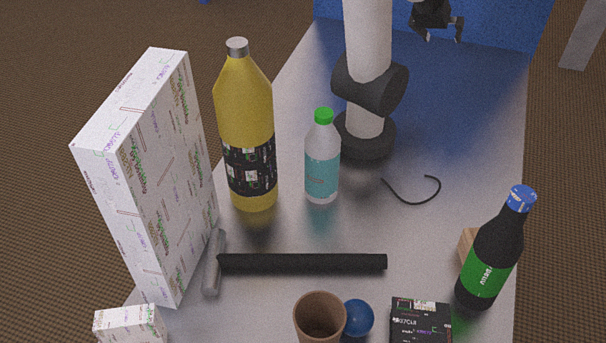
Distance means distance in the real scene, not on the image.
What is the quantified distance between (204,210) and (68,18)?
2.244 metres

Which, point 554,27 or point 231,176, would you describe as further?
point 554,27

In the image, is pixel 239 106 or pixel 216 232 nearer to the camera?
pixel 239 106

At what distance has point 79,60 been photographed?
2266 millimetres

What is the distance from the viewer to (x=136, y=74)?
1.892 feet

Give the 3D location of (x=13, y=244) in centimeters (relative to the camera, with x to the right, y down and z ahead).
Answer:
(-92.5, 23.4, 154.1)

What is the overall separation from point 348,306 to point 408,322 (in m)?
0.088

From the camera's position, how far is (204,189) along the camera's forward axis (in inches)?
29.53

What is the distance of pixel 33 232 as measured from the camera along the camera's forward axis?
1.574 metres

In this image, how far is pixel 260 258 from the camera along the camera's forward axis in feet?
2.465

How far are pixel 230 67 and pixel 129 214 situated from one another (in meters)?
0.242

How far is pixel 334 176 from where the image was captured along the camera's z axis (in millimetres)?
821

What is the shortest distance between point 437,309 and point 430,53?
71.7cm

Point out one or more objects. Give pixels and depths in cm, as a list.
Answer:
- box (152,174): 57.2 cm
- cup (319,317): 67.3 cm
- bottle (494,251): 61.7 cm
- hammer (276,261): 74.9 cm

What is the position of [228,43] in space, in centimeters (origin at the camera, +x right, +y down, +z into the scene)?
(-10.1, -17.4, 65.2)

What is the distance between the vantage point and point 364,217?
0.839 m

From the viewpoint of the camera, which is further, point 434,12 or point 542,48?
point 542,48

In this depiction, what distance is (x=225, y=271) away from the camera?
76.4 cm
